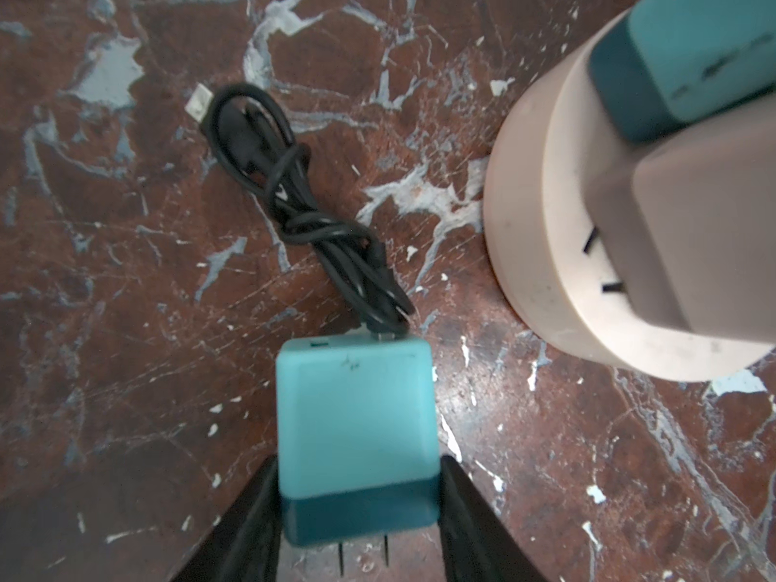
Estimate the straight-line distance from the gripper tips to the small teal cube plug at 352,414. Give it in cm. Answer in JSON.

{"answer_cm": 2.9}

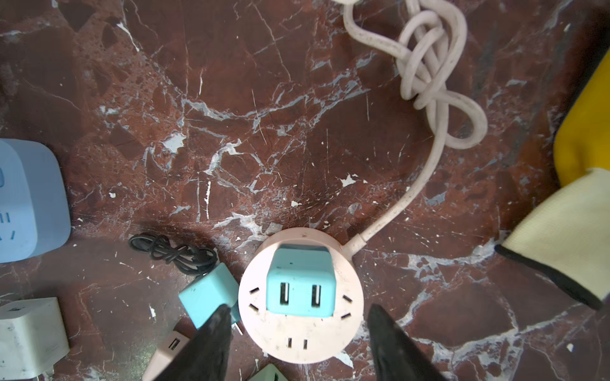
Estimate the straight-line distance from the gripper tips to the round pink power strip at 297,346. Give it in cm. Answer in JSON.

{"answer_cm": 10.6}

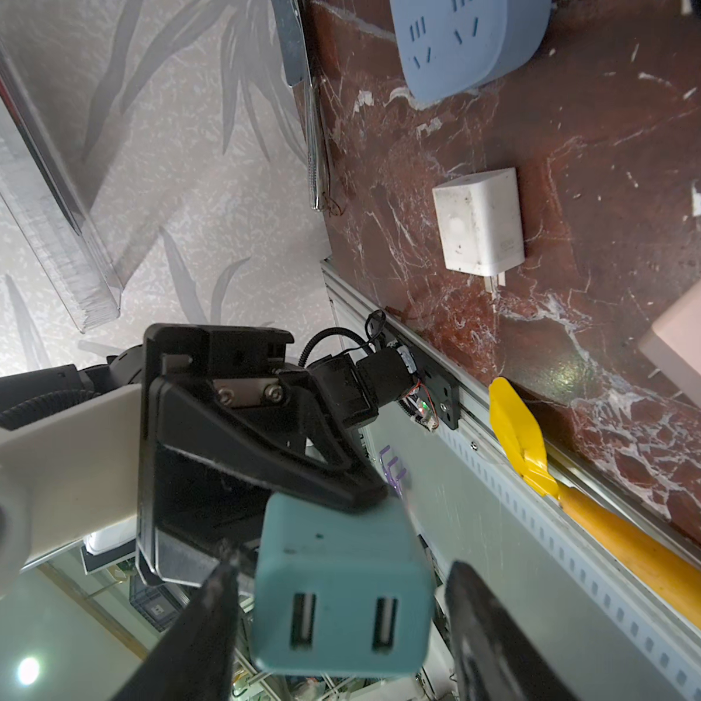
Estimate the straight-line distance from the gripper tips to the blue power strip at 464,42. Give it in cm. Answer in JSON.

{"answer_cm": 23.8}

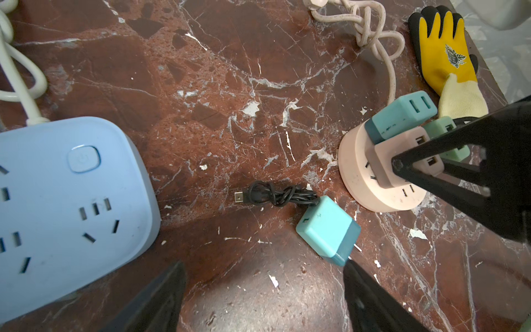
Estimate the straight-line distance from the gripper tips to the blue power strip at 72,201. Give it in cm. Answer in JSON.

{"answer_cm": 12.0}

